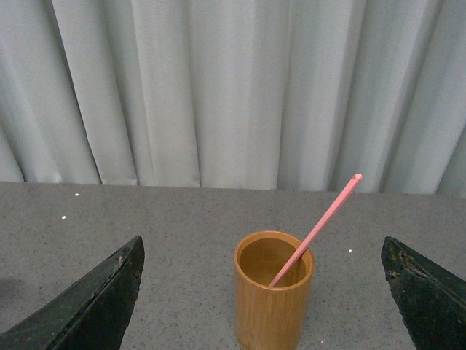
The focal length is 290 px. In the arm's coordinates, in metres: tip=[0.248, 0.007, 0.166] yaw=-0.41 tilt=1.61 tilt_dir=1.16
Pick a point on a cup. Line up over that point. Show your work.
Cup: at (269, 313)
Spot straight below the gripper: below the image
Error right in the image ≈ 0.023 m
Error up in the image ≈ 0.111 m
Image right, in the arm's axes = (cos(yaw), sin(yaw)) = (cos(-0.41), sin(-0.41)) = (0.917, -0.399)
Image up, in the arm's axes = (-sin(yaw), cos(yaw)) = (0.399, 0.917)
Move = error right × image right + error up × image up = 0.023 × (0.917, -0.399) + 0.111 × (0.399, 0.917) = (0.065, 0.093) m
Target = tip + move = (0.248, 0.007) + (0.065, 0.093) = (0.313, 0.100) m
Length of the move = √(0.065² + 0.093²) = 0.113 m
Lined up already (within 0.02 m)? 0.113 ≥ 0.02, so no
